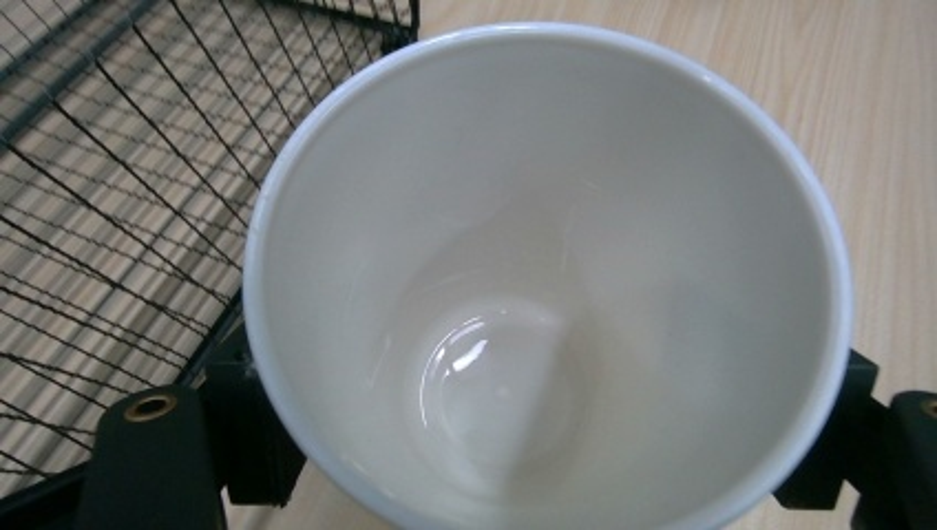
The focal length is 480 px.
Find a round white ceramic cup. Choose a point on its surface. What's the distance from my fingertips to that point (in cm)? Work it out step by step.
Where the fingertips would meet: at (509, 297), depth ≈ 11.4 cm
Round white ceramic cup: at (615, 171), depth ≈ 7.6 cm
Ahead = object depth - fingertip depth = 7.6 - 11.4 = -3.8 cm
Right of the fingertips ≈ 1.4 cm
Down from the fingertips ≈ -2.2 cm
Straight-line distance = √(ahead² + right² + down²) = √((-3.8)² + 1.4² + (-2.2)²) = 4.6 cm
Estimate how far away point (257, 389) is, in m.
0.07
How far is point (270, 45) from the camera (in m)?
0.26
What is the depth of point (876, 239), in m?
0.19
